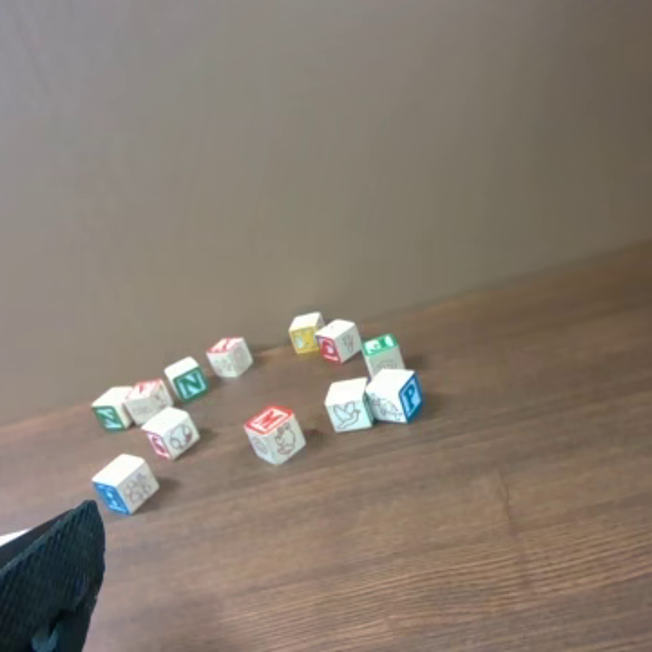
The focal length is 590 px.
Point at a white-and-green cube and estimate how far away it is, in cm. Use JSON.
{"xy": [383, 350], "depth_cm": 50.1}
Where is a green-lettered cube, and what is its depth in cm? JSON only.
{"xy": [109, 408], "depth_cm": 55.8}
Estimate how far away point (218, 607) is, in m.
0.336
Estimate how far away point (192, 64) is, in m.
0.525
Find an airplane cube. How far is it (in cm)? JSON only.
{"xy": [125, 482], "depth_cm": 43.3}
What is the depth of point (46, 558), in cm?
7.9
